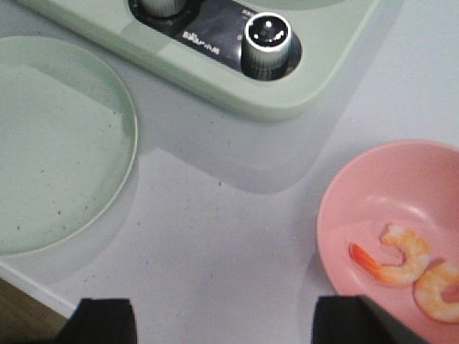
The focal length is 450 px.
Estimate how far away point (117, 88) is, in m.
0.359
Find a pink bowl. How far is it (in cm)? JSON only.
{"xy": [424, 187], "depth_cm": 31.9}
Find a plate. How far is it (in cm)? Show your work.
Pixel: (30, 123)
Endpoints: (30, 37), (30, 251)
Apparent span = 251 − 37 = 214 px
True span ≈ 17.5 cm
Depth = focal length × true span ÷ apparent span = 450 × 17.5 ÷ 214 = 36.8 cm
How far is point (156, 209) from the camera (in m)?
0.345
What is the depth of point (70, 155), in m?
0.354
